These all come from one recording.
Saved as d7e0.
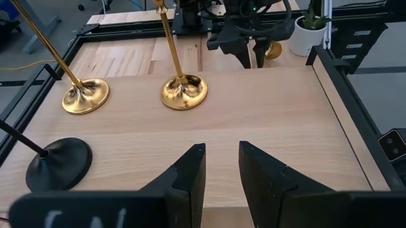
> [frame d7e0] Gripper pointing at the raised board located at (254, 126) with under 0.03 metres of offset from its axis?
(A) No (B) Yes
A
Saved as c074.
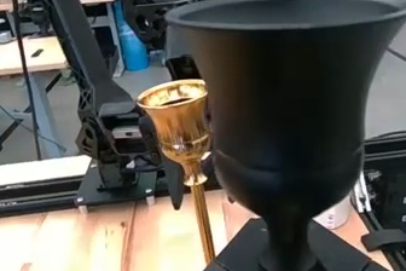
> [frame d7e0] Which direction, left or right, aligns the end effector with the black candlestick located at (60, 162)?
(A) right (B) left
B
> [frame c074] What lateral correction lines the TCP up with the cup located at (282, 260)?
Left 0.003 metres.
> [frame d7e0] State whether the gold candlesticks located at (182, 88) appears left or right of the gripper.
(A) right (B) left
B
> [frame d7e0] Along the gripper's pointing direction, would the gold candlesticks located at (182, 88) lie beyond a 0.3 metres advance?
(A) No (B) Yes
A
